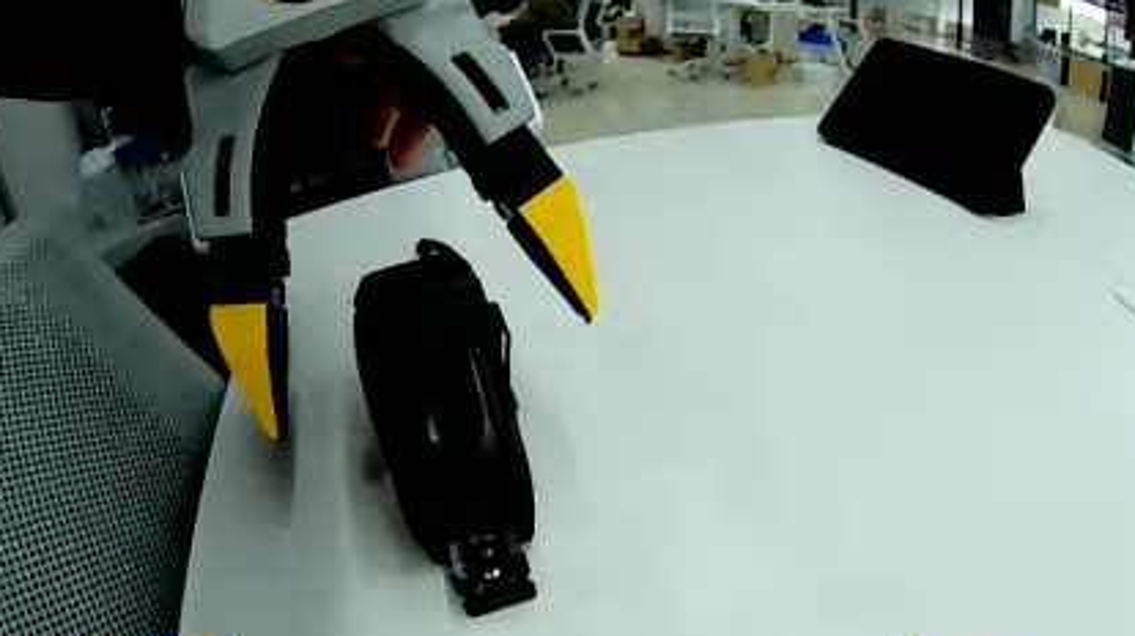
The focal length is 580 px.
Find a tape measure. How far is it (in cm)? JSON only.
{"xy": [445, 387], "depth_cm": 17.2}
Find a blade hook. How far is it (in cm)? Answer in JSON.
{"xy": [492, 574], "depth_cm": 17.5}
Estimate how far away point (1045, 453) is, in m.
0.189
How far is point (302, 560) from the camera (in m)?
0.195
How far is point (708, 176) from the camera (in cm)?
45.6
